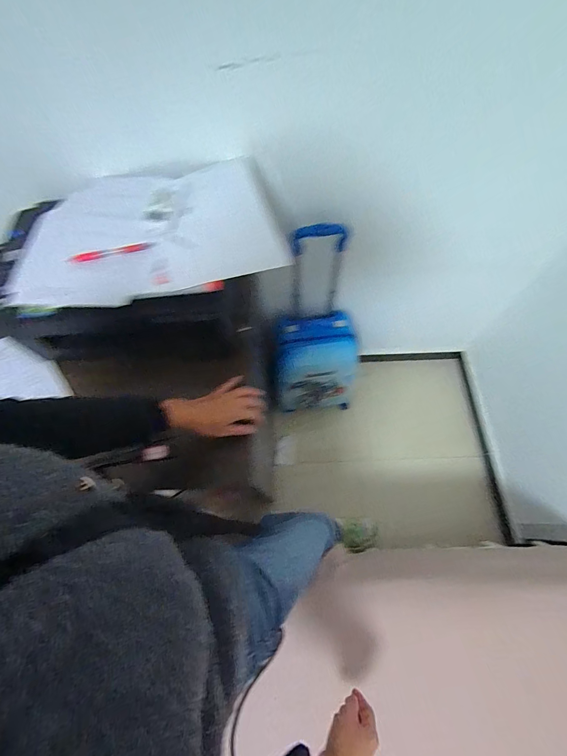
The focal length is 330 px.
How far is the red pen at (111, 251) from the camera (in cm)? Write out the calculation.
Edges: (68, 260), (153, 246)
Actual size parallel to the image plane ≈ 15.3 cm
Size in pixels = √((153 − 68)² + (260 − 246)²) = 86 px
Depth = focal length × actual size / size in pixels = 330 × 15.3 / 86 = 58.7 cm
